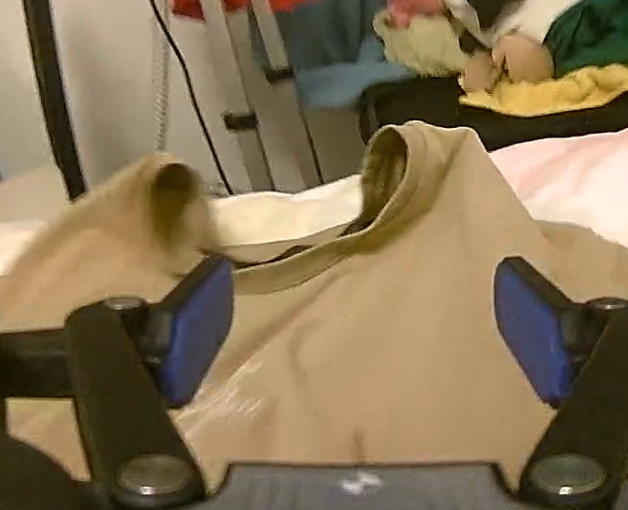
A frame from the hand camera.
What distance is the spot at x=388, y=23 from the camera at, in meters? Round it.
Close to 1.28m.
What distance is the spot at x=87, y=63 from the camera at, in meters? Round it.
Close to 1.68m.
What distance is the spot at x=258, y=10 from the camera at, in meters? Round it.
Close to 1.12m.
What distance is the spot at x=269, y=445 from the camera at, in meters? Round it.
Close to 0.33m.
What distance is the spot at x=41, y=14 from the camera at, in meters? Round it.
Close to 1.03m.
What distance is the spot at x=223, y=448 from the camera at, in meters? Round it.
Close to 0.34m.
